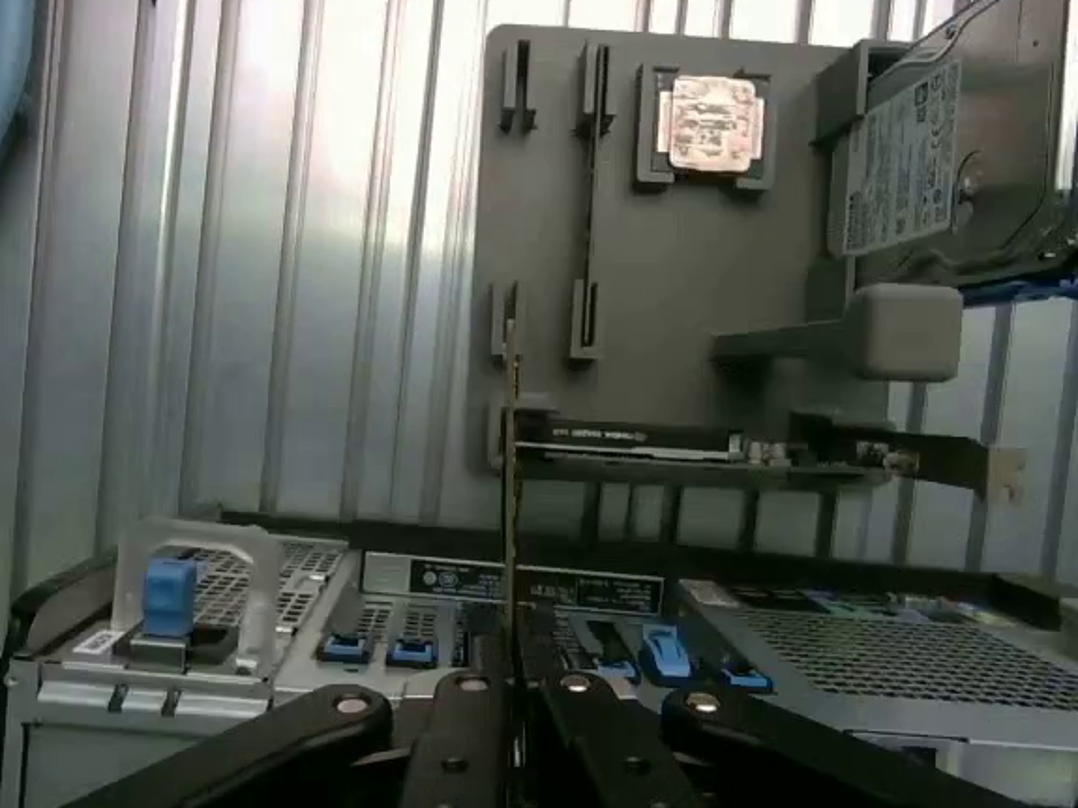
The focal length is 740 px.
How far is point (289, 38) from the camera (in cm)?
35.3
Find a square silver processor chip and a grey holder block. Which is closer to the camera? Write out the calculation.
Square silver processor chip: pixel (717, 111), depth ≈ 33.7 cm
Grey holder block: pixel (897, 330), depth ≈ 22.0 cm
Compare the depths: 22.0 < 33.7
Answer: grey holder block
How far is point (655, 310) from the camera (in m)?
0.351
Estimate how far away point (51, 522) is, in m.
0.352
